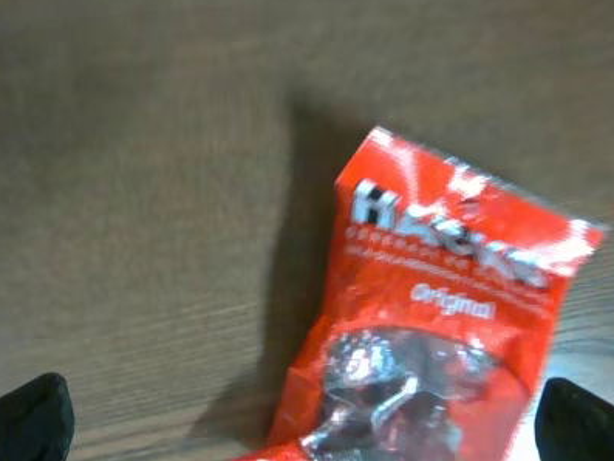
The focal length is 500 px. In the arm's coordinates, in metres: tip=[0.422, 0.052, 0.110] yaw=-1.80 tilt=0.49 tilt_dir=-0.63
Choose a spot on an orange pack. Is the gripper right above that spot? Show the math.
Orange pack: pixel (458, 257)
Where the gripper would land: (243, 305)
Offset right in the picture: about 0.081 m
Offset up in the picture: about 0.023 m
Picture right, in the arm's axes = (cos(yaw), sin(yaw)) = (cos(-1.80), sin(-1.80)) = (-0.227, -0.974)
Picture up, in the arm's axes = (-sin(yaw), cos(yaw)) = (0.974, -0.227)
Move = offset right * picture right + offset up * picture up = 0.081 * (-0.227, -0.974) + 0.023 * (0.974, -0.227) = (0.004, -0.084) m
New position = tip + move = (0.422, 0.052) + (0.004, -0.084) = (0.426, -0.032) m
Length of the move = sqrt(0.004^2 + (-0.084)^2) = 0.084 m
Lined up (within 0.02 m)? 0.084 >= 0.02, so no
